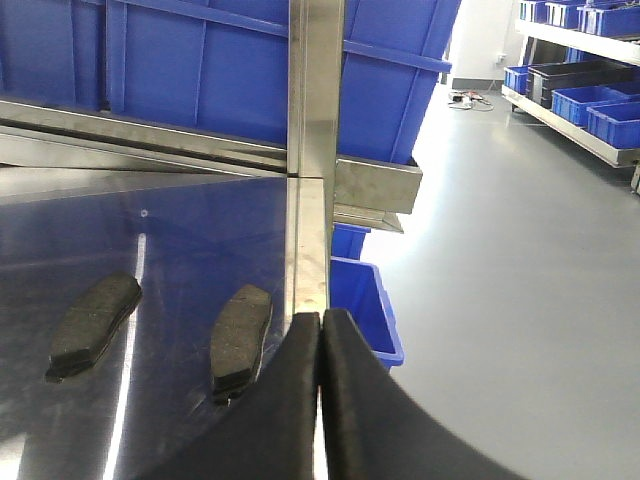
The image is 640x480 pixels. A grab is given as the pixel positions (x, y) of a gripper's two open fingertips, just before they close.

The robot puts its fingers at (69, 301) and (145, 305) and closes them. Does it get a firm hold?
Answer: Yes

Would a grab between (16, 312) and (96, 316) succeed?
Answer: No

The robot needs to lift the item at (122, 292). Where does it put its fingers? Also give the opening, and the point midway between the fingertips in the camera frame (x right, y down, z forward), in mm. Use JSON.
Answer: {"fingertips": [[57, 315], [136, 322]], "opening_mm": 59, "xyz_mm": [-163, 69, 365]}

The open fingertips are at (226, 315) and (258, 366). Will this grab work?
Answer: No

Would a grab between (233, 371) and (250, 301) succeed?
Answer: No

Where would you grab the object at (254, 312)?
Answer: [[200, 335], [281, 341]]

